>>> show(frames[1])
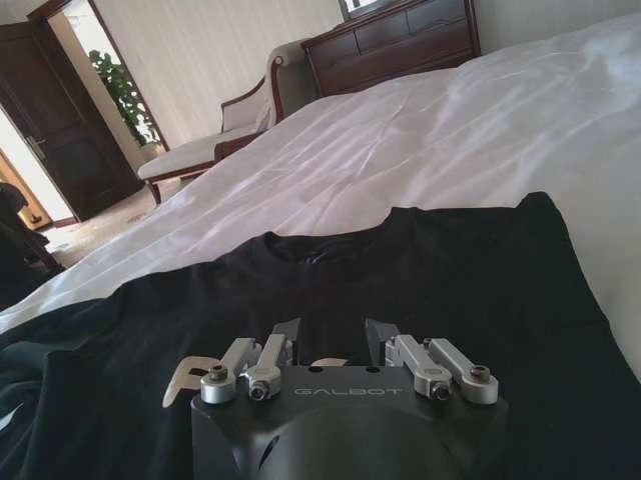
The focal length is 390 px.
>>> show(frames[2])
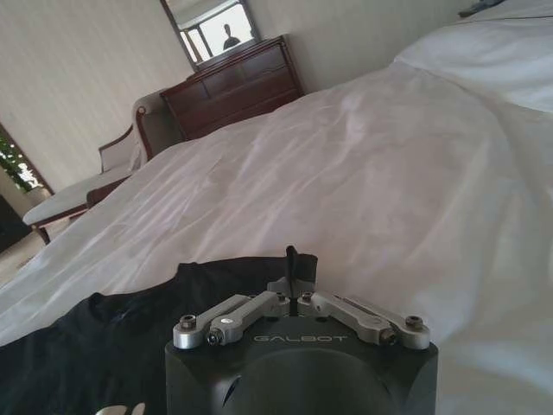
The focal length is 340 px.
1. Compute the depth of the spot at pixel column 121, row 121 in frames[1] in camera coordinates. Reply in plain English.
The spot at pixel column 121, row 121 in frames[1] is at a depth of 4870 millimeters.
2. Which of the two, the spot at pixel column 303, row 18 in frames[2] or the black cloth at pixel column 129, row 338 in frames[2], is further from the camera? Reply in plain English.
When the spot at pixel column 303, row 18 in frames[2] and the black cloth at pixel column 129, row 338 in frames[2] are compared by camera distance, the farther is the spot at pixel column 303, row 18 in frames[2].
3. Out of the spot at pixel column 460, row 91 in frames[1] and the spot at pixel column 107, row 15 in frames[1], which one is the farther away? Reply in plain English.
Looking at the spot at pixel column 460, row 91 in frames[1] and the spot at pixel column 107, row 15 in frames[1], the one further back is the spot at pixel column 107, row 15 in frames[1].
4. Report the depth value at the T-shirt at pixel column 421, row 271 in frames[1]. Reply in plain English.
The T-shirt at pixel column 421, row 271 in frames[1] lies at roughly 336 millimeters from the camera.
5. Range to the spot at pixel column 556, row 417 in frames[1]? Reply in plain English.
In camera coordinates, the spot at pixel column 556, row 417 in frames[1] has a depth of 189 millimeters.
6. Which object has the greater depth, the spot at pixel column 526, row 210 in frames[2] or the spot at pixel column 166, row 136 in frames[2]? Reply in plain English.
For the spot at pixel column 526, row 210 in frames[2] versus the spot at pixel column 166, row 136 in frames[2], the deeper object is the spot at pixel column 166, row 136 in frames[2].
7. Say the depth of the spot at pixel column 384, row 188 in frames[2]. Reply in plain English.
The spot at pixel column 384, row 188 in frames[2] is at a depth of 481 millimeters.
